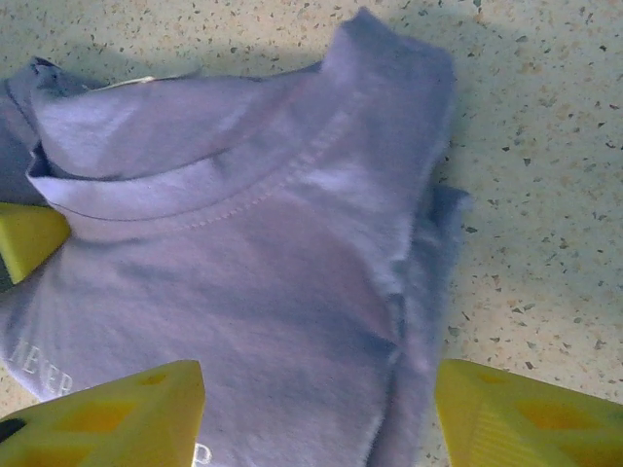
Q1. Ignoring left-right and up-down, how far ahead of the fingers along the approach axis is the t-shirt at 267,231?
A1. 7.4 cm.

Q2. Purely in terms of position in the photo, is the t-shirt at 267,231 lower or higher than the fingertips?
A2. Higher.

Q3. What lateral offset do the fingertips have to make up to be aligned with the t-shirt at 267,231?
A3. 2.1 cm left.

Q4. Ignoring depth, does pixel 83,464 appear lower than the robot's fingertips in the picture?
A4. Yes.

